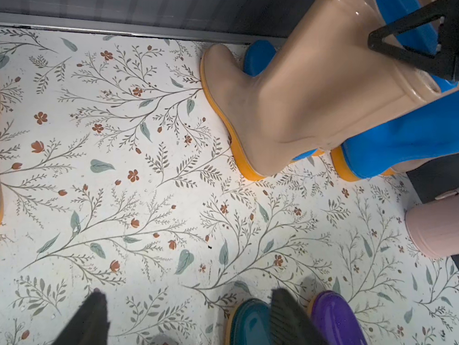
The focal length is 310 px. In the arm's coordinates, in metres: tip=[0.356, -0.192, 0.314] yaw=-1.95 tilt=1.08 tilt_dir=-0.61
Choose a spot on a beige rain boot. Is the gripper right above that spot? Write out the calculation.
Beige rain boot: at (329, 90)
Spot straight below the gripper: (79, 329)
Offset right in the picture ≈ 0.230 m
Offset up in the picture ≈ 0.226 m
Picture right, in the arm's axes = (cos(yaw), sin(yaw)) = (cos(-1.95), sin(-1.95)) = (-0.370, -0.929)
Picture up, in the arm's axes = (-sin(yaw), cos(yaw)) = (0.929, -0.370)
Move = offset right × picture right + offset up × picture up = 0.230 × (-0.370, -0.929) + 0.226 × (0.929, -0.370) = (0.125, -0.297) m
Goal = tip + move = (0.356, -0.192) + (0.125, -0.297) = (0.481, -0.489) m
Length of the move = √(0.125² + (-0.297)²) = 0.322 m
Lined up (within 0.02 m)? 0.322 ≥ 0.02, so no
